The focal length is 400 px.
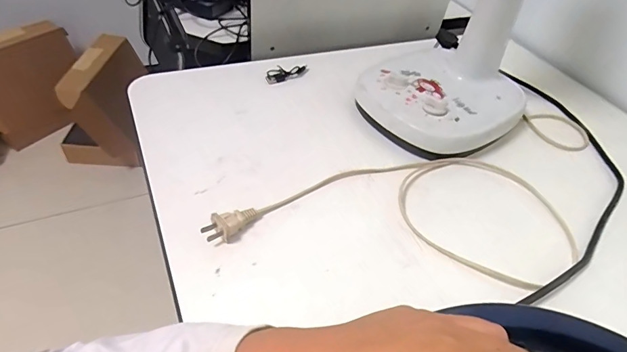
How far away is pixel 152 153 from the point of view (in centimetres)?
49.5

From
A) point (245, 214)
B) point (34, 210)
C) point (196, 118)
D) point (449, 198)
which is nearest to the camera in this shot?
point (245, 214)

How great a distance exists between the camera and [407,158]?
0.493m

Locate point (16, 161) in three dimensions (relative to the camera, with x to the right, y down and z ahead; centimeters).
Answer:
(-100.8, -4.9, 137.3)

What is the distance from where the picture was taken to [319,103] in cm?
55.5

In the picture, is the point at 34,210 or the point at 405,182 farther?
the point at 34,210

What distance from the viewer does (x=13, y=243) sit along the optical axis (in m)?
1.237

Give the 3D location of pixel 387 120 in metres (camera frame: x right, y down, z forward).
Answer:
(0.092, -0.068, 0.500)

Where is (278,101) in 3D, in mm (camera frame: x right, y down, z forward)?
(-48, -103, 560)

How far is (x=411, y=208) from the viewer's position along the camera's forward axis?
441 millimetres

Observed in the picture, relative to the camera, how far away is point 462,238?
421 mm

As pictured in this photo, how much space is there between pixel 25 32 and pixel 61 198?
2.011 ft

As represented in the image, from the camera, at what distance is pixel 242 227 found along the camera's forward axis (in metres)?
0.394

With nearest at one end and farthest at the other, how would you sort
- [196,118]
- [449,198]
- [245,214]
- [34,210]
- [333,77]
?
[245,214]
[449,198]
[196,118]
[333,77]
[34,210]

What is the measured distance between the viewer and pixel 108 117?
136.3 cm

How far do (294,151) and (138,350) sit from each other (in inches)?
11.64

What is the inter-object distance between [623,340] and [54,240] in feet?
4.738

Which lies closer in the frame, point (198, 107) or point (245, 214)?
point (245, 214)

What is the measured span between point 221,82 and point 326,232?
0.931 feet

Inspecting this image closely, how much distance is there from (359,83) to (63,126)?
4.103 ft

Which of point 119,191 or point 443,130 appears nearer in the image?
point 443,130

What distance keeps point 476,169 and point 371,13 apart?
37.8 cm

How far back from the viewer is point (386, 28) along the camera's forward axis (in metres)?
0.756
